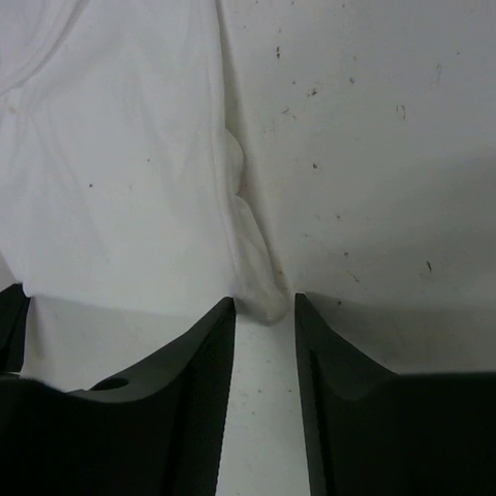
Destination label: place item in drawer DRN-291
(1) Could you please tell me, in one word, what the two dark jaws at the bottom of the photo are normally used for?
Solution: Gripping
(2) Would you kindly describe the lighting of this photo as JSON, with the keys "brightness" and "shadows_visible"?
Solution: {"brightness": "dim", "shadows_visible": true}
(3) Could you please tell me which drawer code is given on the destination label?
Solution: The drawer code on the label is DRN-291.
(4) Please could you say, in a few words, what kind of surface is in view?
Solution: A pale surface with dark specks
(5) If the hand keeps moving straight where it points, how far until the fingertips are level with the garment at 122,176, in meters? A rough figure will do.
Solution: 0.09 m.
